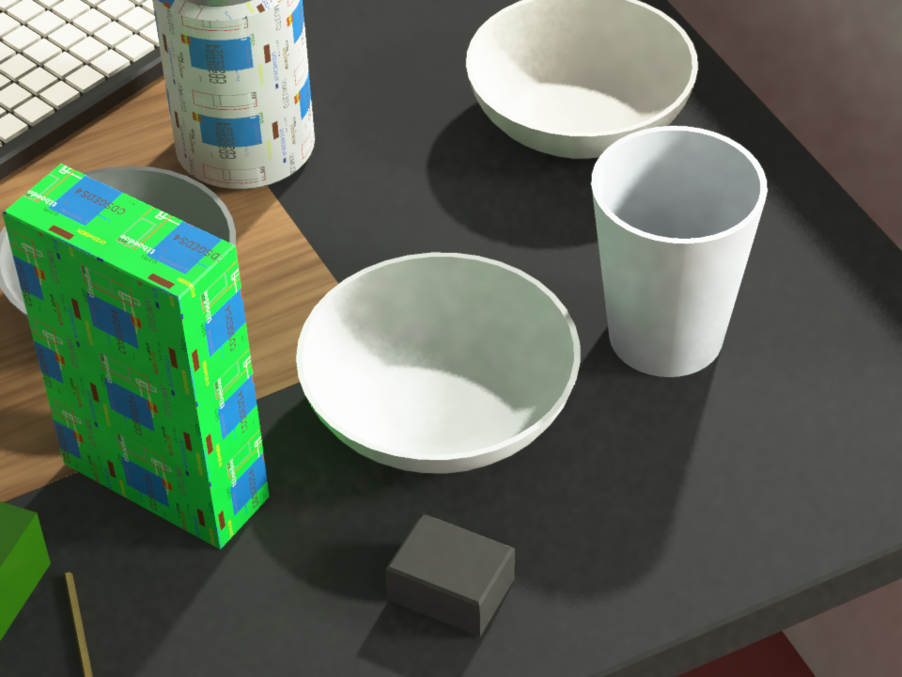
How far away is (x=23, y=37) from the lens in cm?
117.1

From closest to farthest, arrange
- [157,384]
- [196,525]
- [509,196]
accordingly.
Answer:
[157,384], [196,525], [509,196]

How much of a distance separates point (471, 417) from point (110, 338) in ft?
0.653

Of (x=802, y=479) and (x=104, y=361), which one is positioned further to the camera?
(x=802, y=479)

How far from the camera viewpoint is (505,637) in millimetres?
892

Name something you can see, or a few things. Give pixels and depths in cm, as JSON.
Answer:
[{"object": "bowl", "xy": [438, 361], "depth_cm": 100.3}, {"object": "block", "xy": [450, 574], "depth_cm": 88.5}]

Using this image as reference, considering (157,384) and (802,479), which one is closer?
(157,384)

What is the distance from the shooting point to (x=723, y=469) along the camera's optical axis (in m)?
0.957

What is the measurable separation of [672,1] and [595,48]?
29.5cm

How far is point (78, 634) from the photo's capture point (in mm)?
893

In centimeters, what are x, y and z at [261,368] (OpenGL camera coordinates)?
(-9.6, -1.5, -100.8)

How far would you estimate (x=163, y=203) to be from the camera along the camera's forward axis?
1.058 metres

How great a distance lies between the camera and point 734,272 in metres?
0.949

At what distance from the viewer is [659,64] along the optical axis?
3.739 ft

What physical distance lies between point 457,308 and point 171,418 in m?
0.192

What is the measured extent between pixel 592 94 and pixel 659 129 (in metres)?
0.181

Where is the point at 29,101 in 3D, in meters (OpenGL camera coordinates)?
(-0.239, 0.135, -1.131)

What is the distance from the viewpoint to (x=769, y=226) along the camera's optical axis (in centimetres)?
107.3
